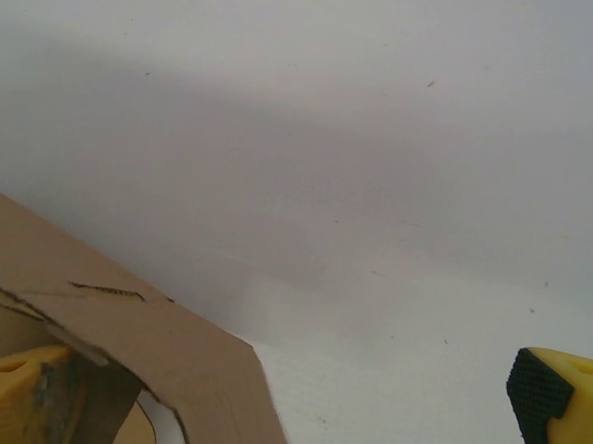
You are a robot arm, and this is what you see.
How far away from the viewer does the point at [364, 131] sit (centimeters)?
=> About 24.9 cm
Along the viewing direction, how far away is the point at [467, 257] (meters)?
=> About 0.233 m
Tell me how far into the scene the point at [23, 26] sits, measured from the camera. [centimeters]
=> About 26.8 cm
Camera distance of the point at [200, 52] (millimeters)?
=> About 261 mm
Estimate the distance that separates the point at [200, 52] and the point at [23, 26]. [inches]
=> About 4.7 in
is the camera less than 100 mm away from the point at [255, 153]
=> No
